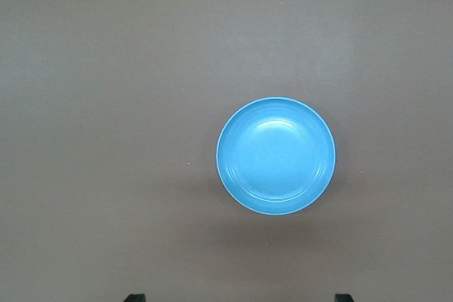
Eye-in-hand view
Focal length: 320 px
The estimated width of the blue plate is 197 millimetres.
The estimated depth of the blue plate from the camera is 545 millimetres.
